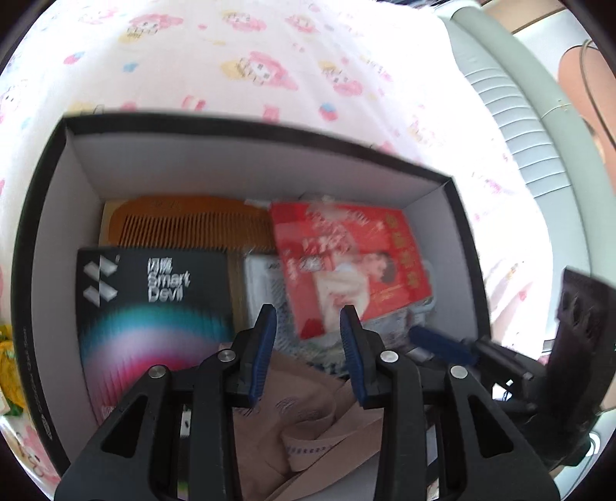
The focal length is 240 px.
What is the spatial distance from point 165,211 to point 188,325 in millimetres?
77

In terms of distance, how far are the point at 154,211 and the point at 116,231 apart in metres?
0.032

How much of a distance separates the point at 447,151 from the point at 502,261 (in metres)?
0.245

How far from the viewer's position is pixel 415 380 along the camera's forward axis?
0.063 m

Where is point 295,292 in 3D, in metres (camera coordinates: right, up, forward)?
(-0.007, -0.026, 0.157)

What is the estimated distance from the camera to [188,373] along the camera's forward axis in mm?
71

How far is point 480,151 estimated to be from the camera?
407mm

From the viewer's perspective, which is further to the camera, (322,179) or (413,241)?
(413,241)

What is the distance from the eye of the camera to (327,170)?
0.489 ft

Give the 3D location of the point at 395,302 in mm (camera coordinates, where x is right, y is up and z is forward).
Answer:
(74, -41, 185)

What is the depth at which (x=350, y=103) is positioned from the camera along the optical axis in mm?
306

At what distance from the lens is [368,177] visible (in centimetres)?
16.6

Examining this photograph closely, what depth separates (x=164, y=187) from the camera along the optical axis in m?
0.131

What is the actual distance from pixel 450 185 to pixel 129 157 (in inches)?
10.66

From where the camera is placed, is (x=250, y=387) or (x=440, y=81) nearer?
(x=250, y=387)

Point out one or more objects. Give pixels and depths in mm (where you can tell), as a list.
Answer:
- red printed packet (346,262): 179 mm
- black box (230,123): 97 mm
- yellow package (7,347)
- wooden comb (184,223)

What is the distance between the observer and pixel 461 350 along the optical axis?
0.149 m

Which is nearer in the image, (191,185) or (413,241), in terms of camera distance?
(191,185)
